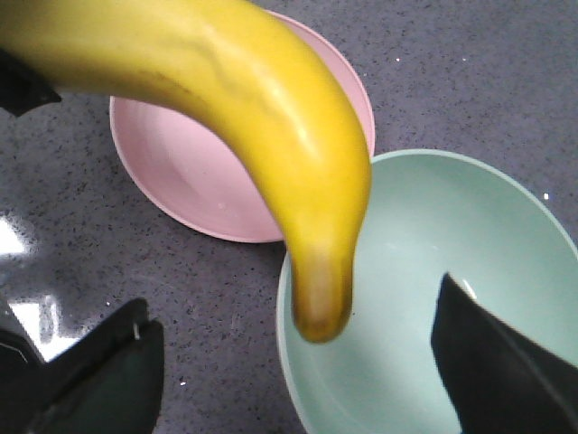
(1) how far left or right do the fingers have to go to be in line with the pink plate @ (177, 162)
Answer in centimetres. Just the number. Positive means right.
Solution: -8.5
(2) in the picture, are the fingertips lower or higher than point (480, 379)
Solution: Higher
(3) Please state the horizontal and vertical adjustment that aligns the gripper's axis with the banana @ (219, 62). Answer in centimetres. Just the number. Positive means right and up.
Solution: [-2.2, +6.5]
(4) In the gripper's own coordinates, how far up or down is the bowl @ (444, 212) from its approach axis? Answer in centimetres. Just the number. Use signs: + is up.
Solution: -4.3
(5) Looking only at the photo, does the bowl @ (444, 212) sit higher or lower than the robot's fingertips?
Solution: Higher
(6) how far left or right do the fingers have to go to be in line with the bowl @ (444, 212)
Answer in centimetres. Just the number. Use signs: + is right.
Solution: +10.6
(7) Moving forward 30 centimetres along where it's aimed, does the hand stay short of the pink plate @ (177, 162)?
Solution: No
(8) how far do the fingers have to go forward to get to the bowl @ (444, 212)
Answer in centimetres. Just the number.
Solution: 19.4
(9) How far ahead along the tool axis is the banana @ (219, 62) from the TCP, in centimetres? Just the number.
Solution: 3.2
